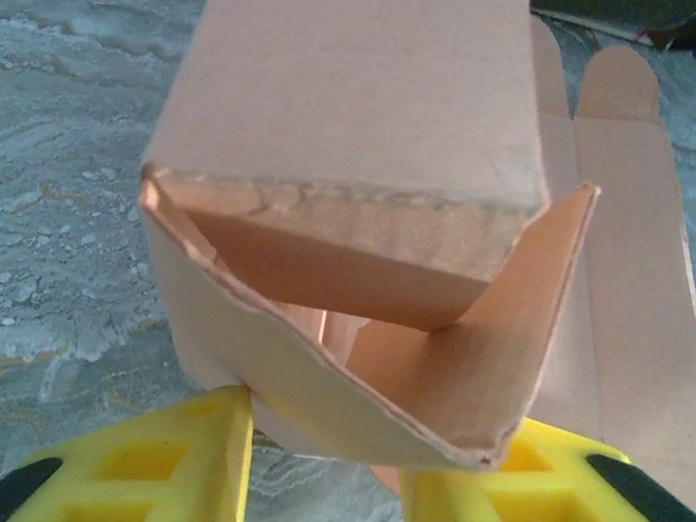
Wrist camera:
jaw alignment to the cardboard box at pixel (x=365, y=251) ... 0 centimeters right, then 5 centimeters up
camera range to the cardboard box at pixel (x=365, y=251) ... 5 centimeters
